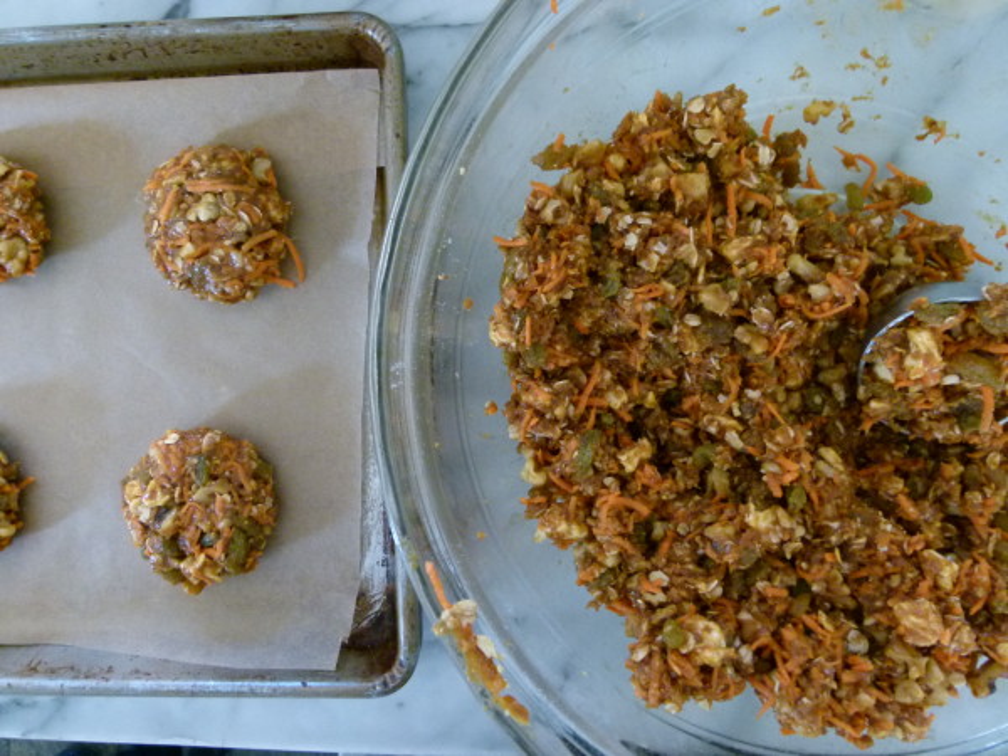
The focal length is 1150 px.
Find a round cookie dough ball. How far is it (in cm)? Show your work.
Pixel: (200, 506)
Endpoints: (199, 592), (200, 429)
Size in the image = √((200 − 199)² + (592 − 429)²) = 163 px
Real size ≈ 5.8 cm
Distance from the camera = focal length × real size / size in the image = 1150 × 5.8 / 163 = 40.9 cm
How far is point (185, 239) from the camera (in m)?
0.407
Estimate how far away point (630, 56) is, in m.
0.399
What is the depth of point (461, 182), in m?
0.378
